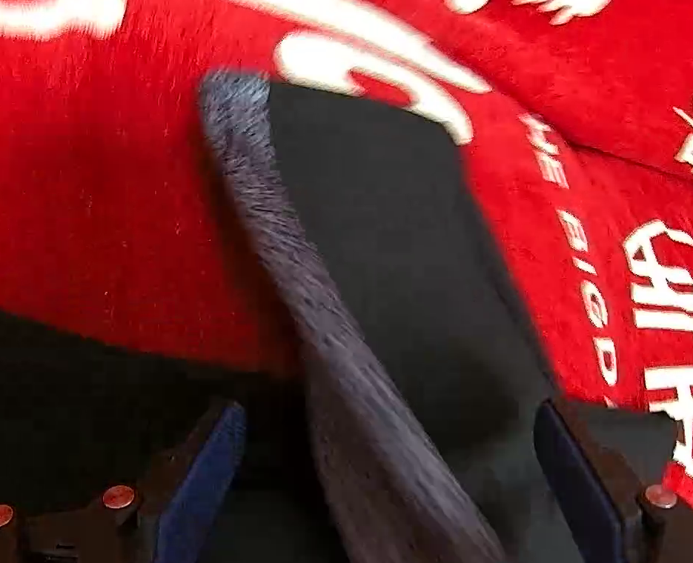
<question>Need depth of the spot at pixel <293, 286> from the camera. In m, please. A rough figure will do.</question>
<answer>0.14 metres</answer>
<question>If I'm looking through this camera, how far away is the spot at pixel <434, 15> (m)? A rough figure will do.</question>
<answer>0.28 metres</answer>
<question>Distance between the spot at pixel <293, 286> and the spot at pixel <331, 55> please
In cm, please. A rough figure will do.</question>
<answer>15 centimetres</answer>
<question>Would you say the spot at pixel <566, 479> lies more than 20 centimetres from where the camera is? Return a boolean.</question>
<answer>False</answer>
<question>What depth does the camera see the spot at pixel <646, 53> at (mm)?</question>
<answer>331 millimetres</answer>
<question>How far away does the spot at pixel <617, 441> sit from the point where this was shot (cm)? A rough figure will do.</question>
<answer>21 centimetres</answer>
